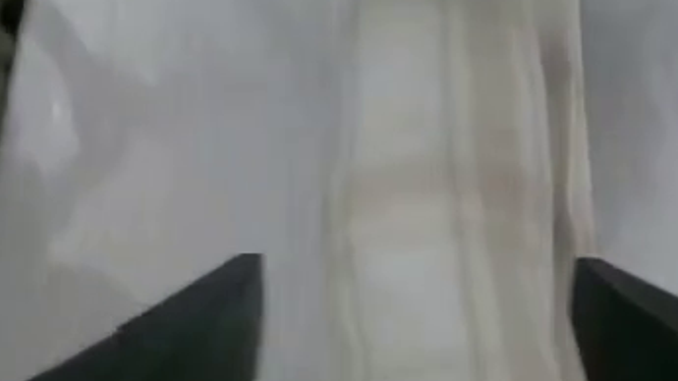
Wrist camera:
Q: Which of these is closer to the viewer: point (x=171, y=317) or point (x=321, y=40)?
A: point (x=171, y=317)
Q: Can you tell me which is farther away, point (x=291, y=48) or point (x=16, y=16)?
A: point (x=16, y=16)
Q: distance point (x=291, y=48) and point (x=268, y=105)
No need to be exact. Don't use digits.
A: thirty-five millimetres
Q: What is the distance between the camera and point (x=240, y=61)? No need to be exact. Don't use digits.
A: three hundred sixty-three millimetres
Q: Find the distance between point (x=268, y=105) and the camera. No need to be exact. Don't use digits.
A: three hundred forty-three millimetres
Q: Depth of point (x=22, y=273) from the viewer? No need to be exact. Don't use digits.
A: three hundred seventy-seven millimetres
Q: Measure point (x=16, y=16) to point (x=240, y=61), straight line. No need to be exact. Don't use digits.
A: two hundred thirty-two millimetres
Q: Any idea how far point (x=321, y=40) is from point (x=171, y=317)? No need to be exact. Don't use digits.
A: two hundred eighty-one millimetres
